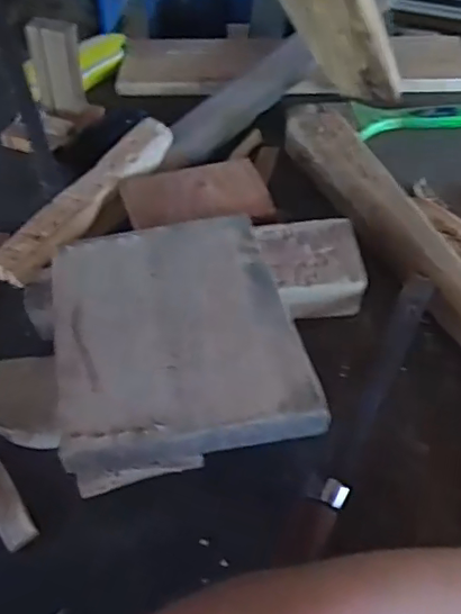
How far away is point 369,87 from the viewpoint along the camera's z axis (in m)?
0.613

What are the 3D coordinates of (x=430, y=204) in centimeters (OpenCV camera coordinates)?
(16.9, -8.8, 54.0)

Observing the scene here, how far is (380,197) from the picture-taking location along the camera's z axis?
49.9cm

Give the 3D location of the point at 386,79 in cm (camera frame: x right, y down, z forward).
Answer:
(15.0, -21.9, 60.0)

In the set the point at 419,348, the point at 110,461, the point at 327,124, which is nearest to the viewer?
the point at 110,461

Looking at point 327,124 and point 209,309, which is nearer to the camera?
point 209,309

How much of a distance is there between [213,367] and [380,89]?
0.397 metres

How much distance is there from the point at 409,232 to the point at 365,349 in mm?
95

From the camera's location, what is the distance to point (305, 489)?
37.1cm

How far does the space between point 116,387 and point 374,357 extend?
19.0 centimetres

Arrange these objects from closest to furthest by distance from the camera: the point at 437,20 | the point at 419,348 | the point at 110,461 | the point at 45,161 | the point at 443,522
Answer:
the point at 110,461, the point at 443,522, the point at 419,348, the point at 45,161, the point at 437,20

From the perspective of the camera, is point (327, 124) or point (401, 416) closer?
point (401, 416)

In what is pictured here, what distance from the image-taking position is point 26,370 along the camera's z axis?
0.413 m

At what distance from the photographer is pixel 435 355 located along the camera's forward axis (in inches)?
17.41

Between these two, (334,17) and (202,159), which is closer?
(334,17)

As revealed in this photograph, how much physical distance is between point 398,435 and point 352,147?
25.0 cm

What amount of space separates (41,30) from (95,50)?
0.122 m

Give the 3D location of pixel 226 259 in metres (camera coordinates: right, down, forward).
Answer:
(-0.003, -0.032, 0.418)

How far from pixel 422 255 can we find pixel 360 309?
0.059 meters

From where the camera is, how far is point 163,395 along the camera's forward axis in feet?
1.150

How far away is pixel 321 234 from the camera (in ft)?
1.569

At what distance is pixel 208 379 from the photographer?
0.358 m

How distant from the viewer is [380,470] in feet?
1.297
